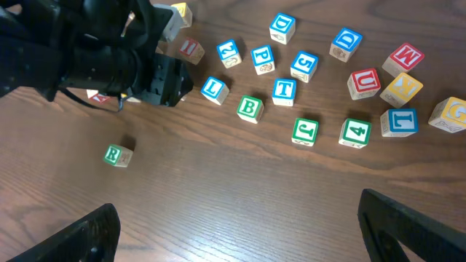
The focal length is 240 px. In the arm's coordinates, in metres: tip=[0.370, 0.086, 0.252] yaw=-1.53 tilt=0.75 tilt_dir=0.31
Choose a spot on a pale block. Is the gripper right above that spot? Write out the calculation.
Pale block: at (282, 28)
Where the gripper would land: (275, 204)
Error right in the image ≈ 0.027 m
Error up in the image ≈ 0.258 m
Image right, in the arm's axes = (cos(yaw), sin(yaw)) = (cos(-1.53), sin(-1.53)) = (0.041, -0.999)
Image up, in the arm's axes = (-sin(yaw), cos(yaw)) = (0.999, 0.041)
Move = error right × image right + error up × image up = 0.027 × (0.041, -0.999) + 0.258 × (0.999, 0.041) = (0.259, -0.016) m
Target = tip + move = (0.370, 0.086) + (0.259, -0.016) = (0.629, 0.070) m
Distance to move = √(0.259² + (-0.016)²) = 0.259 m
Lined up (within 0.02 m)? 0.259 ≥ 0.02, so no
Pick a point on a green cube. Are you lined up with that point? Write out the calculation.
Green cube: at (354, 134)
Where the gripper would land: (275, 204)
Error right in the image ≈ 0.108 m
Error up in the image ≈ 0.087 m
Image right, in the arm's axes = (cos(yaw), sin(yaw)) = (cos(-1.53), sin(-1.53)) = (0.041, -0.999)
Image up, in the arm's axes = (-sin(yaw), cos(yaw)) = (0.999, 0.041)
Move = error right × image right + error up × image up = 0.108 × (0.041, -0.999) + 0.087 × (0.999, 0.041) = (0.091, -0.104) m
Target = tip + move = (0.370, 0.086) + (0.091, -0.104) = (0.461, -0.018) m
Distance to move = √(0.091² + (-0.104)²) = 0.138 m
Lined up (within 0.02 m)? 0.138 ≥ 0.02, so no
